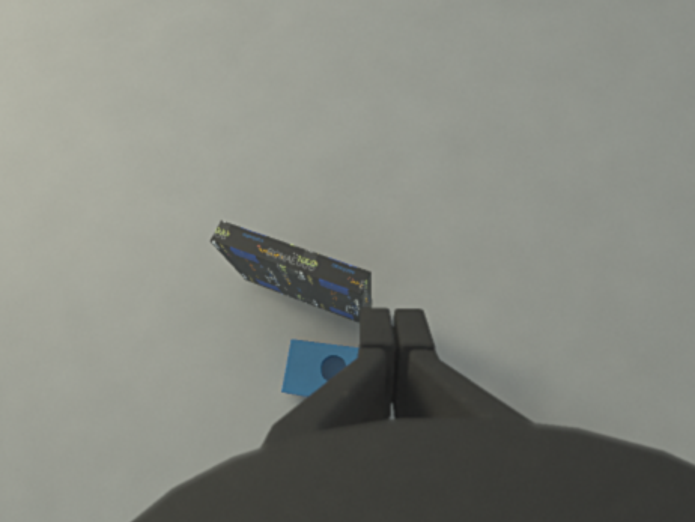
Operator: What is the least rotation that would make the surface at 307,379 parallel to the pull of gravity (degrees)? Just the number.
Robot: 90
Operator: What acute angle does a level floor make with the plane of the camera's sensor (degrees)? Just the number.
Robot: 22
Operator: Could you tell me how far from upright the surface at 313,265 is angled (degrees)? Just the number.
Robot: 90
